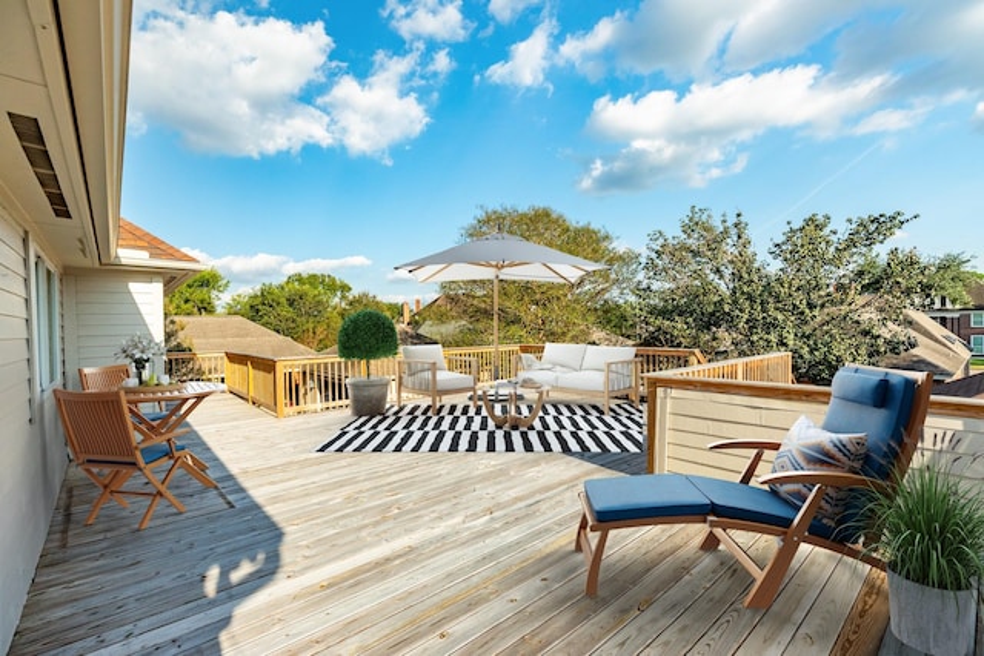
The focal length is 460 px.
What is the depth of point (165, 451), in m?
3.264
